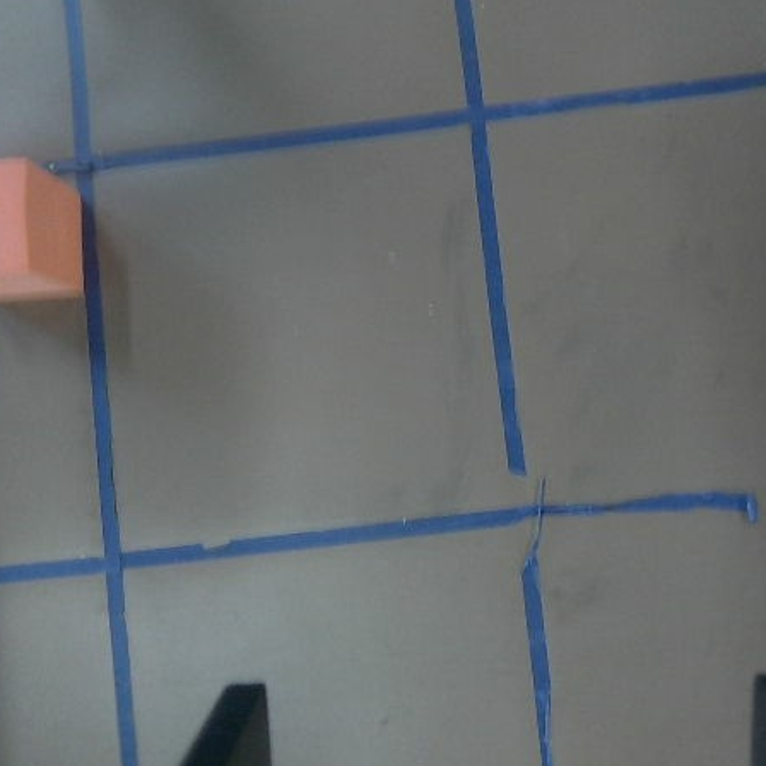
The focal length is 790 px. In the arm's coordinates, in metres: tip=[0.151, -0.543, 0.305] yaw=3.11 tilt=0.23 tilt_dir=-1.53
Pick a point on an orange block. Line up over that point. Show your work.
Orange block: at (0, 218)
Where the gripper would land: (484, 574)
Gap right in the image ≈ -0.251 m
Gap up in the image ≈ 0.197 m
Image right, in the arm's axes = (cos(yaw), sin(yaw)) = (cos(3.11), sin(3.11)) = (-1.000, 0.032)
Image up, in the arm's axes = (-sin(yaw), cos(yaw)) = (-0.032, -1.000)
Move = gap right × image right + gap up × image up = -0.251 × (-1.000, 0.032) + 0.197 × (-0.032, -1.000) = (0.245, -0.205) m
New position = tip + move = (0.151, -0.543) + (0.245, -0.205) = (0.396, -0.748) m
Length of the move = √(0.245² + (-0.205)²) = 0.319 m
Already lined up (within 0.02 m)? 0.319 ≥ 0.02, so no
